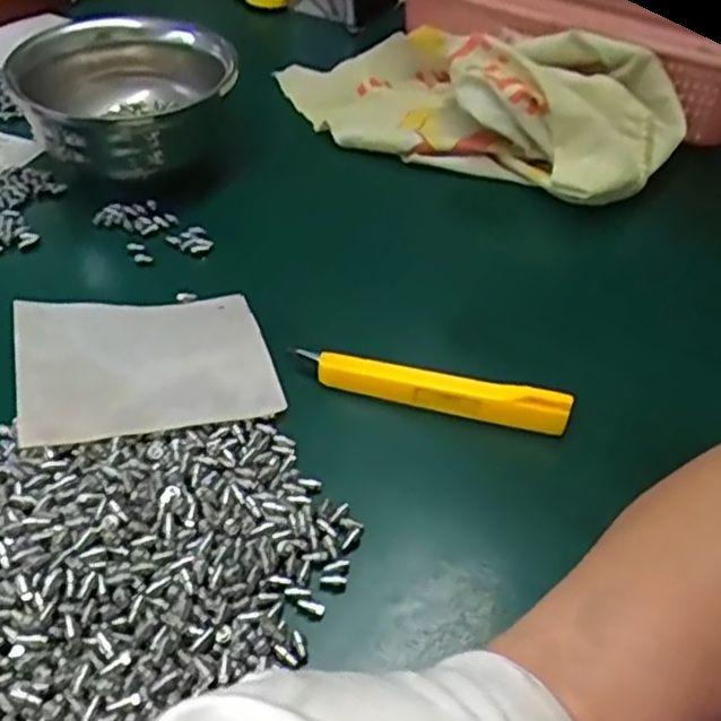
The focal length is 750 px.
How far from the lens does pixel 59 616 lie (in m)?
0.255

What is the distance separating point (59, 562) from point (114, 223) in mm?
224

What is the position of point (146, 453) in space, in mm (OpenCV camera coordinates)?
(-87, 38, 306)

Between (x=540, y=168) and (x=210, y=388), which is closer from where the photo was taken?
(x=210, y=388)

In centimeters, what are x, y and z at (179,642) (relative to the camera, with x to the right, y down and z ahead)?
(-6.2, 9.6, 25.5)

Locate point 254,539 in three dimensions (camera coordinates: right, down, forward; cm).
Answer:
(-4.0, 6.8, 28.6)

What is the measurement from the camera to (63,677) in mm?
242

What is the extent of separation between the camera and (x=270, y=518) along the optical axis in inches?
11.46

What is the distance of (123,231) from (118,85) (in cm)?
10.0

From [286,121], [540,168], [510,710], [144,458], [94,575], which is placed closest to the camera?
[510,710]

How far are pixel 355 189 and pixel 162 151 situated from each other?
143 mm

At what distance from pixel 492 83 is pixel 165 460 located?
0.299 m

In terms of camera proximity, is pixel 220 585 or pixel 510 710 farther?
pixel 220 585

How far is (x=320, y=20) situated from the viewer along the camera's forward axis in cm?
64.8

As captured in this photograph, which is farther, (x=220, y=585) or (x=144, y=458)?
(x=144, y=458)

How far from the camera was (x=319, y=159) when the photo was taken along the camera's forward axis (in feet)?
1.663

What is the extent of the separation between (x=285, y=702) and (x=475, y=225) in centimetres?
39.6

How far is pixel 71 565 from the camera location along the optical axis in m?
0.262

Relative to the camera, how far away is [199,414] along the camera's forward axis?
32.4 cm

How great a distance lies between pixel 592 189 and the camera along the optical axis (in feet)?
1.438

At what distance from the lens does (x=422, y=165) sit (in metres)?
0.486

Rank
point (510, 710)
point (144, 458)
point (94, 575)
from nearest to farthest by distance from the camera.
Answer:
1. point (510, 710)
2. point (94, 575)
3. point (144, 458)

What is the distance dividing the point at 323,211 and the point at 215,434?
0.262m
